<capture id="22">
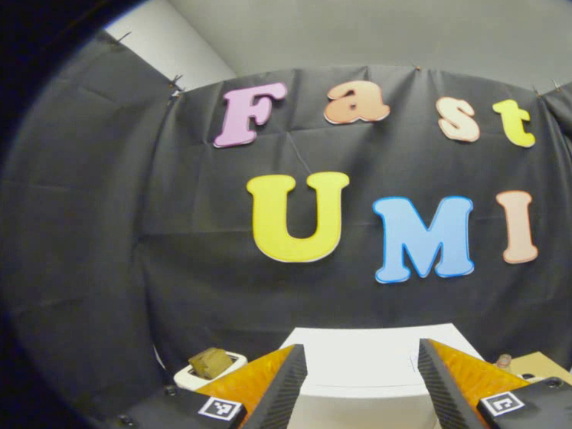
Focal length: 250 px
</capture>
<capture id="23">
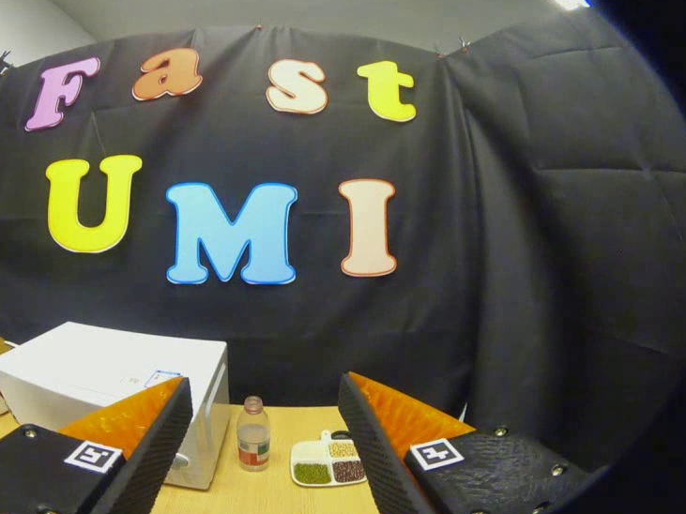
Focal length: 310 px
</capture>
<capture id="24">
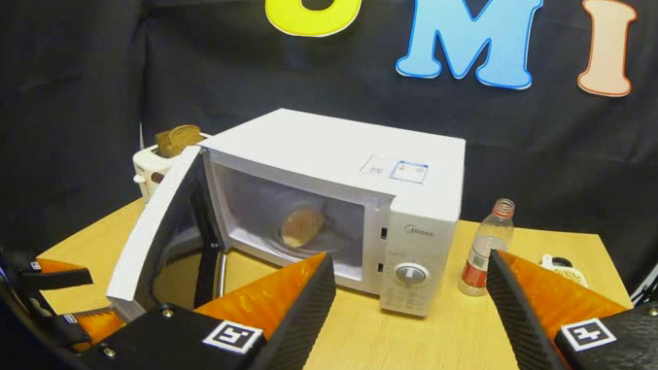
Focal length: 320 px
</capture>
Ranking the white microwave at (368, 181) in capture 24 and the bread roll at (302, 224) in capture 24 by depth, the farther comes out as the bread roll.
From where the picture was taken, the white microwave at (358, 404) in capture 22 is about 26.7 centimeters away.
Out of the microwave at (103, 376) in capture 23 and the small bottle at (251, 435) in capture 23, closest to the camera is the microwave.
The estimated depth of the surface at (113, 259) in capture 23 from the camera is 63.1 centimeters.
